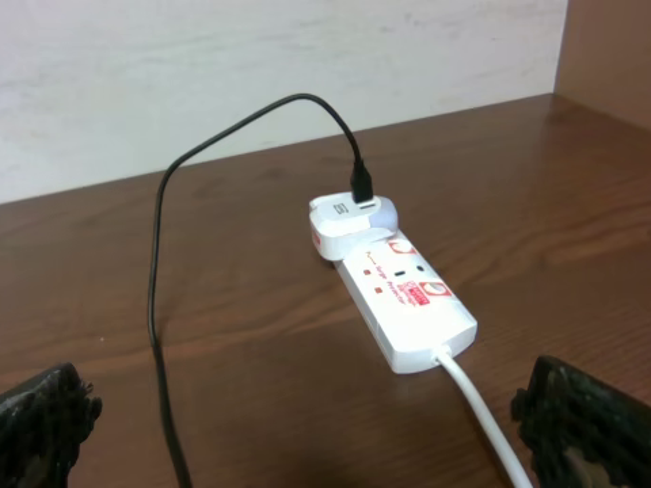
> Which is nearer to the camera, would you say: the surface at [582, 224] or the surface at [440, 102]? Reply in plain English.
The surface at [582, 224], I think.
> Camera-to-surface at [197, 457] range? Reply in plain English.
Roughly 25.9 centimetres from the viewpoint.
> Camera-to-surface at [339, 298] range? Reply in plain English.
Maybe 36.0 centimetres.
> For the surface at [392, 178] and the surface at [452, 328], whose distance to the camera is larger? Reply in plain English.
It would be the surface at [392, 178].
